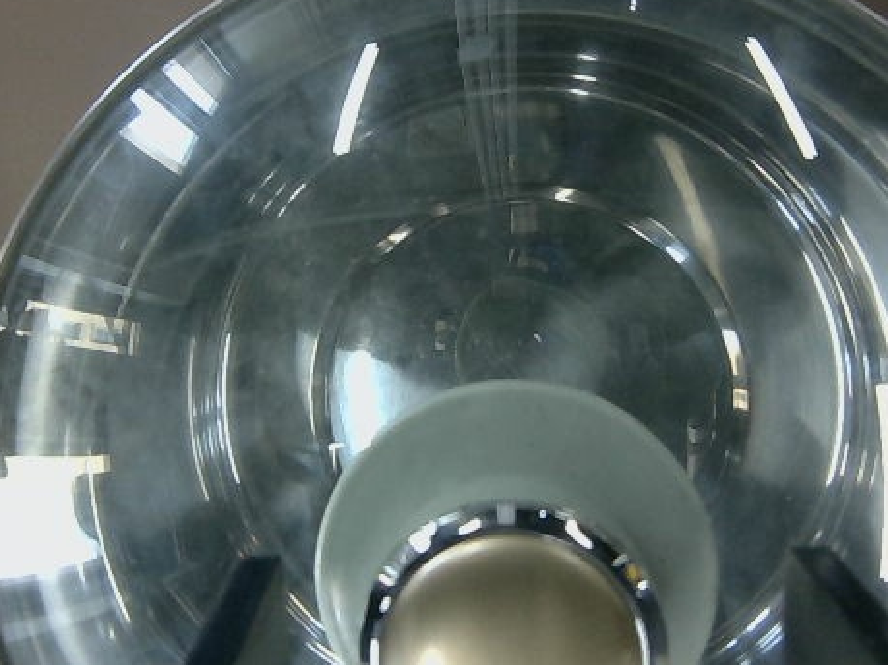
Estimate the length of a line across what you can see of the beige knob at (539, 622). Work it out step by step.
Actual span ≈ 3.7 cm
Edges: (385, 622), (635, 622)
Span in the image = 635 − 385 = 250 px
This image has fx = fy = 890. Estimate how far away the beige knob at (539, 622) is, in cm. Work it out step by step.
Distance from the camera = focal length × actual span ÷ span in the image = 890 × 3.7 ÷ 250 = 13.2 cm
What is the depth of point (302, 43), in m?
0.204
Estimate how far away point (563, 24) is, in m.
0.204
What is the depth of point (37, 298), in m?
0.197
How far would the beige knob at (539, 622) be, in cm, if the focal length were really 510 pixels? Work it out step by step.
Distance from the camera = focal length × actual span ÷ span in the image = 510 × 3.7 ÷ 250 = 7.5 cm
